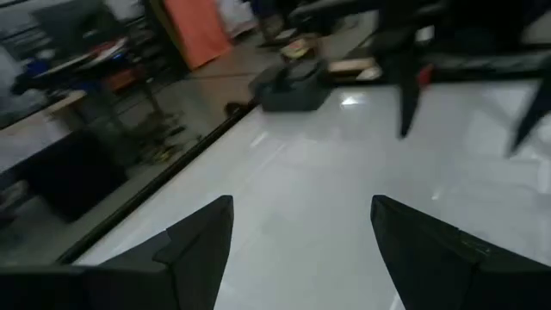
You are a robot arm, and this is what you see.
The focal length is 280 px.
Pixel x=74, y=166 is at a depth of 2.17 metres.
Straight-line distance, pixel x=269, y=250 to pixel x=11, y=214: 3.34 metres.
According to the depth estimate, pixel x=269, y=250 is 0.39 metres from the camera.
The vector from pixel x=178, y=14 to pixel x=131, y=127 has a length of 1.91 metres.
